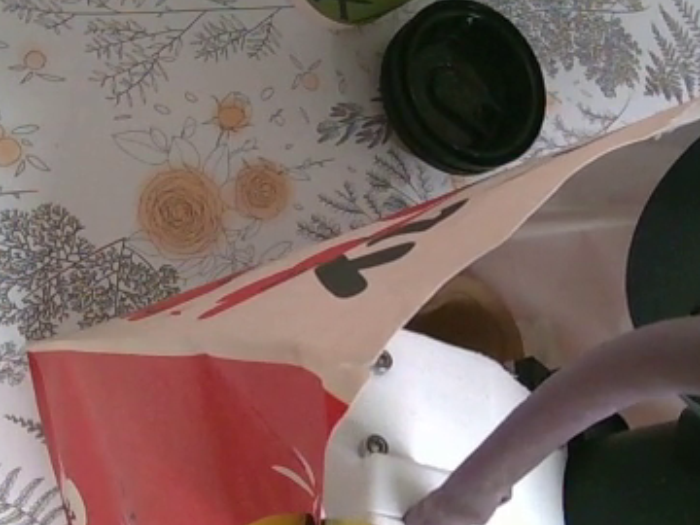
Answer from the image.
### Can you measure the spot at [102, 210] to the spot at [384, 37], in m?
0.182

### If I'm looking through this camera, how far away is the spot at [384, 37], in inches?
16.2

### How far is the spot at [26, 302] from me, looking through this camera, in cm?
30.0

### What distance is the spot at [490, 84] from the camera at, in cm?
41.8

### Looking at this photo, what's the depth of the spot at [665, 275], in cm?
11.9

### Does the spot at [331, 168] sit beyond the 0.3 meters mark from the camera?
Yes

